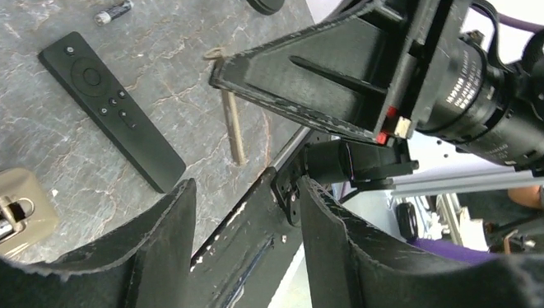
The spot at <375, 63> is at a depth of 18.1 cm.
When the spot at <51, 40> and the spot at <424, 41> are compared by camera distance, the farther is the spot at <51, 40>.
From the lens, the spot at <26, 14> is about 24.7 cm away.
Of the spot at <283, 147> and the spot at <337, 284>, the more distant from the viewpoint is the spot at <283, 147>.
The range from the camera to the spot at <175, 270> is 10.5 cm.
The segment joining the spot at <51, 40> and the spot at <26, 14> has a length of 2.3 cm.
